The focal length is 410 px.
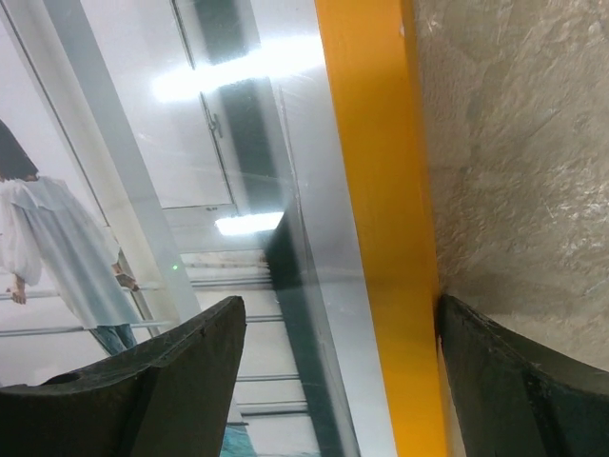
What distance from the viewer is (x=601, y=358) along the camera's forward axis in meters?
0.135

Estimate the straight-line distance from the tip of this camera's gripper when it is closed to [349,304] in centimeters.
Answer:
0.9

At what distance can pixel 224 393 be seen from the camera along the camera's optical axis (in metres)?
0.122

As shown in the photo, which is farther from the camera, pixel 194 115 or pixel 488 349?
pixel 194 115

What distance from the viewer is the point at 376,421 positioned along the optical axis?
18.3cm

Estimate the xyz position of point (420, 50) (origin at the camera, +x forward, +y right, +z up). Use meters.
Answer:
(0.110, 0.032, 0.048)

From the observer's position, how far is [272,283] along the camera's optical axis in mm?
161

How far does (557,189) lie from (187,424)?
0.116 m

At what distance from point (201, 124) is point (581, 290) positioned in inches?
5.32

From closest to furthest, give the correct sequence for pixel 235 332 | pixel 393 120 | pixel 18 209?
pixel 393 120, pixel 235 332, pixel 18 209

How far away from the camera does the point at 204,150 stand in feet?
0.463

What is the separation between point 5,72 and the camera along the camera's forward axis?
0.506ft

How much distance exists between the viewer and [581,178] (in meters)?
0.110

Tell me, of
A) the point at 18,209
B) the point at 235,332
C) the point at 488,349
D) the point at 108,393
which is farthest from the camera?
the point at 18,209

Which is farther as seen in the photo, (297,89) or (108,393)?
(297,89)

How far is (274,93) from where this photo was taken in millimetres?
122

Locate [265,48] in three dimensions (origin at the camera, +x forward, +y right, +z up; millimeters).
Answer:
(117, -11, 50)

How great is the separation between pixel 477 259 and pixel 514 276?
1.4 centimetres

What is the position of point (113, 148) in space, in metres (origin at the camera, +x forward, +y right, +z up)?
(0.154, -0.067, 0.029)

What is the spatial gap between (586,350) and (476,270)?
1.99 inches

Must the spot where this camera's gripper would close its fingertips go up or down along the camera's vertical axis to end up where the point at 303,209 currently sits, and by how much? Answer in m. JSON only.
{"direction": "up", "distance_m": 0.034}

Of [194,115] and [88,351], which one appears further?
[88,351]

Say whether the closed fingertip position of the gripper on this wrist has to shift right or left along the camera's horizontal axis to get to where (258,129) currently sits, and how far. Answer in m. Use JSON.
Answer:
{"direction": "left", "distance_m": 0.027}

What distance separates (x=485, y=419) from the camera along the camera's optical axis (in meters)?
0.093

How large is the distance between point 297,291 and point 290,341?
27 millimetres

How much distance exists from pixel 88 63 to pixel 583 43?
0.477 ft

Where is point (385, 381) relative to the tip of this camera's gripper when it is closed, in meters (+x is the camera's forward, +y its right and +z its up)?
(0.006, 0.018, -0.030)
